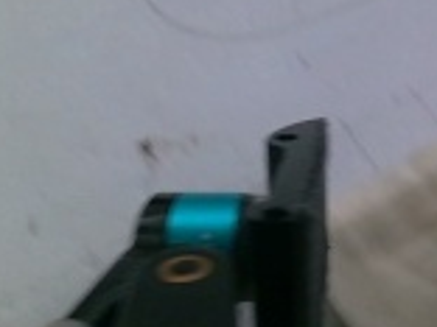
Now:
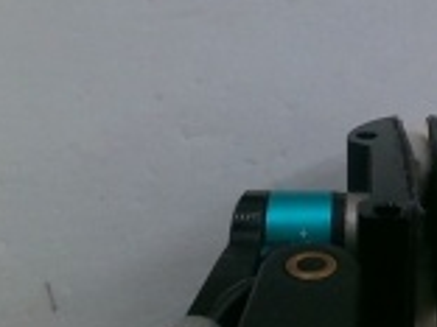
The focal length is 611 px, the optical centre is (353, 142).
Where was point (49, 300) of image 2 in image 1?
out of view
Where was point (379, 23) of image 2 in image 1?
out of view
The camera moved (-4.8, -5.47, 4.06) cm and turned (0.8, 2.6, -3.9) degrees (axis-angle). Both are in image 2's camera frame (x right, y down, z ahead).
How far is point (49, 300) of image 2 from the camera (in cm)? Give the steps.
In image 1: out of view, so can't triangulate
Depth by eye ~ 10.0 cm
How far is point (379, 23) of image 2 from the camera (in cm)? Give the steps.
In image 1: out of view, so can't triangulate
Depth by eye ~ 14.7 cm
